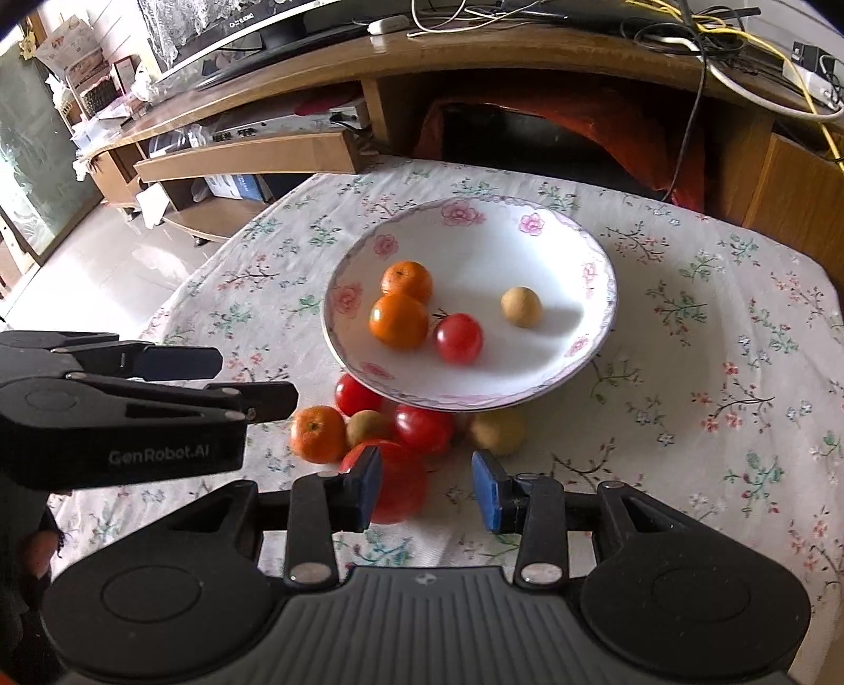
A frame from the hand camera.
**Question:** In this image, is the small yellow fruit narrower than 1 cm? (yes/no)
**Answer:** no

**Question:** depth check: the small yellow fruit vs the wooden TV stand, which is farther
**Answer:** the wooden TV stand

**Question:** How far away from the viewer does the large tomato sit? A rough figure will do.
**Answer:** around 16 cm

